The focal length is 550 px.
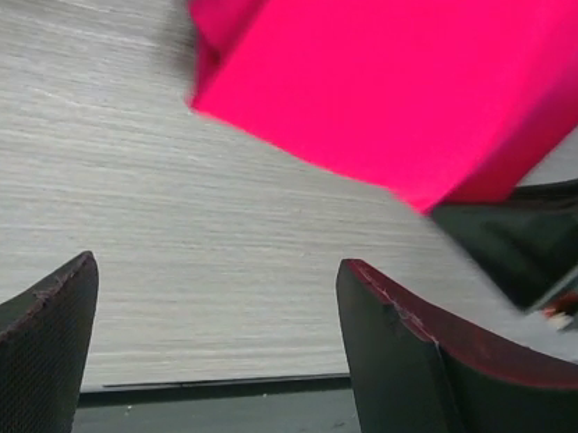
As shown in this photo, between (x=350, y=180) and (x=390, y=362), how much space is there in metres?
0.230

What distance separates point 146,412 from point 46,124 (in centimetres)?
23.0

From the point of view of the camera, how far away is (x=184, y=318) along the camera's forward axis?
13.38 inches

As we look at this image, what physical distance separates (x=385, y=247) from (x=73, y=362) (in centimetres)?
28.3

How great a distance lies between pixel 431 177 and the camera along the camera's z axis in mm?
321

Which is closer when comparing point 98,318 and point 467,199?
point 98,318

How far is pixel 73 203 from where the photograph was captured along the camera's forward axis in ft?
0.855

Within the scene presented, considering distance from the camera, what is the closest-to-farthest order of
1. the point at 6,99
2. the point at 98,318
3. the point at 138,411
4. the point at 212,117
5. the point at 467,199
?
1. the point at 6,99
2. the point at 212,117
3. the point at 98,318
4. the point at 467,199
5. the point at 138,411

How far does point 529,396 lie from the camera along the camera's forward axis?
0.201 ft

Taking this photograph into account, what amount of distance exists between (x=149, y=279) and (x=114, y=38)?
0.463 ft

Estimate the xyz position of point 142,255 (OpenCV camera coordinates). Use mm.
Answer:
(-81, 22, 297)

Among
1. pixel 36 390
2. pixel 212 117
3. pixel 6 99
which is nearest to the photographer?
pixel 36 390

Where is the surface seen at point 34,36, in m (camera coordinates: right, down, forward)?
(-0.103, -0.073, 0.209)

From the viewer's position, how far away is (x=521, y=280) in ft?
1.038

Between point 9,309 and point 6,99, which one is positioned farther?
point 6,99

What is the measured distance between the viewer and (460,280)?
441 millimetres

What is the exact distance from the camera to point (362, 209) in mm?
349

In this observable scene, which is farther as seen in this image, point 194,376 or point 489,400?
point 194,376

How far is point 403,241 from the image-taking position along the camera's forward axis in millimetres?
385

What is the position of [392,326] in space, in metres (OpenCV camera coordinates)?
(0.019, 0.020, 0.105)

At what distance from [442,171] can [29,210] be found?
0.734 feet

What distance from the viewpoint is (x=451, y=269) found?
428 mm

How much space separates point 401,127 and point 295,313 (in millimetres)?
155
